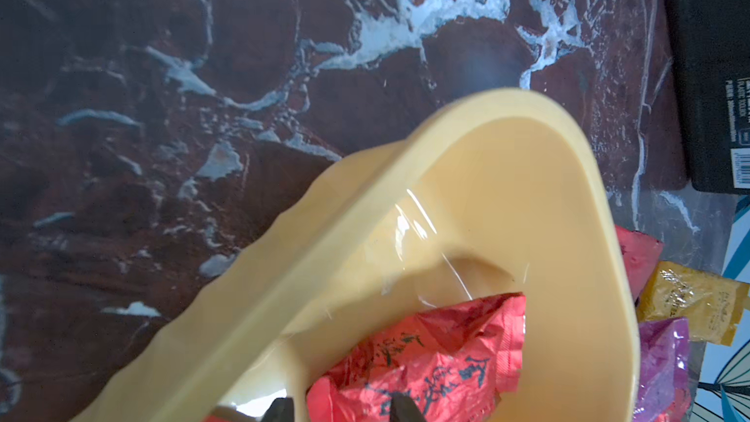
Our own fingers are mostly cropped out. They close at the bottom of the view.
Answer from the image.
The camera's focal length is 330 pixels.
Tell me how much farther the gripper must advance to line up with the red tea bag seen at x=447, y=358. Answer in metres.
0.026 metres.
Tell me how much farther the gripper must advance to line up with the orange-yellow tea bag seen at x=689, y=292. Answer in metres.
0.149 metres.
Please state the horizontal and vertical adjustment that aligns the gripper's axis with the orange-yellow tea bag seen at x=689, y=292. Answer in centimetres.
28.0 centimetres right and 7.7 centimetres down.
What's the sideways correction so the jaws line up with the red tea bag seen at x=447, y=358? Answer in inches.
1.6 inches right.
